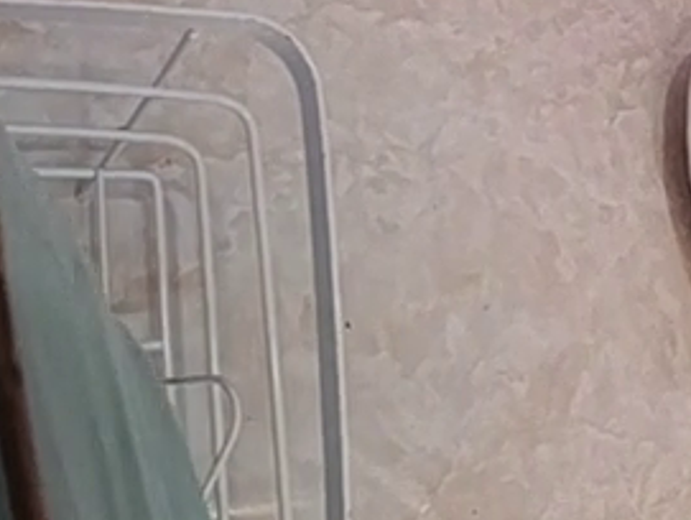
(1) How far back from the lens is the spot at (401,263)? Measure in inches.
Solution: 15.3 in from the camera.
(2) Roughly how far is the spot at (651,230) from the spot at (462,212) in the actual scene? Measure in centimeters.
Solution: My estimate is 13.3 cm.
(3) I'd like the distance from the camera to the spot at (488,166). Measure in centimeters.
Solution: Depth: 42.6 cm.
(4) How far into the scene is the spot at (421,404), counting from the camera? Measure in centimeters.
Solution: The depth is 38.1 cm.
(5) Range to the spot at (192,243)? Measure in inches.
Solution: Close to 13.5 in.
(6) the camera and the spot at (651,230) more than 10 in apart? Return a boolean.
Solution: True
